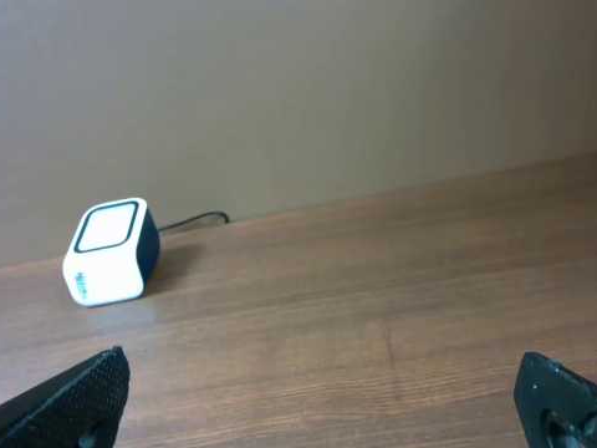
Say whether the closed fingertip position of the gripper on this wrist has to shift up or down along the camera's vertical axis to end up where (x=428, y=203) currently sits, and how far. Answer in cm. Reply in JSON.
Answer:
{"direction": "up", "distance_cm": 6.4}

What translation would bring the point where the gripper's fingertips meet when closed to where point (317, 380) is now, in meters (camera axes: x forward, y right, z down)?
(0.233, 0.011, 0.093)

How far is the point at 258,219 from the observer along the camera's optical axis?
636 mm

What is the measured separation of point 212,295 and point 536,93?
21.18 inches

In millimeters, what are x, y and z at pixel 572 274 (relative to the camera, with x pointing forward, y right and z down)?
(373, 266, 49)

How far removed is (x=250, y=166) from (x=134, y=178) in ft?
0.569

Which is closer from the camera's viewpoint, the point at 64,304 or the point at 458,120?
the point at 64,304

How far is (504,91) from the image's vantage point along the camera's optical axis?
1.869 ft

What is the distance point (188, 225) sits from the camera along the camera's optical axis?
25.67 inches

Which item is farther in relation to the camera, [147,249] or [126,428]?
[147,249]

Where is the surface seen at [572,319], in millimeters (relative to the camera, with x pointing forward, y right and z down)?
(325, 231, 80)

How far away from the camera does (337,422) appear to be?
0.948 ft

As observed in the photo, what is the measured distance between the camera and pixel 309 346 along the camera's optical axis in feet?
1.200

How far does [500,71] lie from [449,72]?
0.247 feet

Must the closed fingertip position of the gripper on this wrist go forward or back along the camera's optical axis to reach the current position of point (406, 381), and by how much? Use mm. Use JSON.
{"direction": "forward", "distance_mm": 212}

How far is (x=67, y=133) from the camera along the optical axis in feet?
1.918

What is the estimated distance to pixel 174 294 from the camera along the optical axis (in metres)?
0.494

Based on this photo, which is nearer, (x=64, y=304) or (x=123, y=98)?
(x=64, y=304)

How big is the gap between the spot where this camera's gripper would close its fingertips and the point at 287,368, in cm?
26.7

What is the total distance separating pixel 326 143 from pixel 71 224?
41.5cm

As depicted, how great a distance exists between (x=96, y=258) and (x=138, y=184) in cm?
16.8

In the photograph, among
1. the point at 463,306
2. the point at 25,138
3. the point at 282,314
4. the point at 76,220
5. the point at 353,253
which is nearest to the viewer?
the point at 463,306

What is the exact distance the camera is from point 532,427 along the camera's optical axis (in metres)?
0.085

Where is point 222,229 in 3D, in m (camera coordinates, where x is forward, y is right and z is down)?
(0.634, -0.117, 0.009)

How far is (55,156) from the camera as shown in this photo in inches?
23.54

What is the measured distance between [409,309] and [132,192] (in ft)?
1.486

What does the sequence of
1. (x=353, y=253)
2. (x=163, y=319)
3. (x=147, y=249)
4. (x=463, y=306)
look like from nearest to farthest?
(x=463, y=306), (x=163, y=319), (x=353, y=253), (x=147, y=249)
